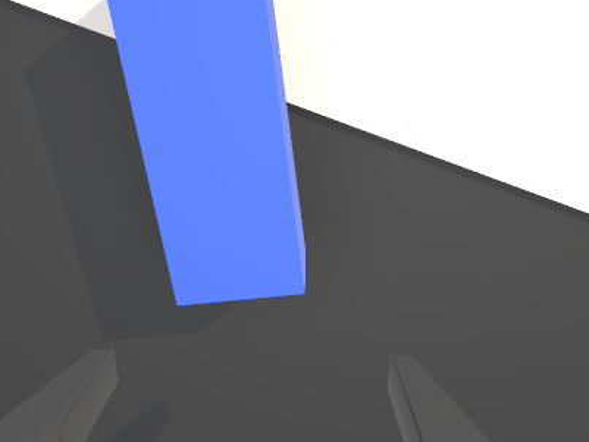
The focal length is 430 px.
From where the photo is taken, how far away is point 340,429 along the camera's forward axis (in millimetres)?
211

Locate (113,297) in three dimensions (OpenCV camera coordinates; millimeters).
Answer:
(-82, 34, 192)

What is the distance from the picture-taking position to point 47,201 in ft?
0.588

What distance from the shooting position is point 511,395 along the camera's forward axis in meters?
0.201

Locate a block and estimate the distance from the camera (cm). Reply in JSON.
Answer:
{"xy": [207, 99], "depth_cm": 12.5}

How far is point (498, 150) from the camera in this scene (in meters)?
0.164

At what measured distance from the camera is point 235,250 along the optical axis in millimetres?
140

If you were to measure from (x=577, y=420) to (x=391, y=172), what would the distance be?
14.8cm

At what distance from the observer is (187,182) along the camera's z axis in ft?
0.438

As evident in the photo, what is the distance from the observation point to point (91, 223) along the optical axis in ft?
0.596

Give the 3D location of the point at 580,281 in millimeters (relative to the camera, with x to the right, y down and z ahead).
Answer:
(118, 25, 183)

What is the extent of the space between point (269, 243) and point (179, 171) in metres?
0.036

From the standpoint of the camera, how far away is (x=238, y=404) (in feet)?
0.683
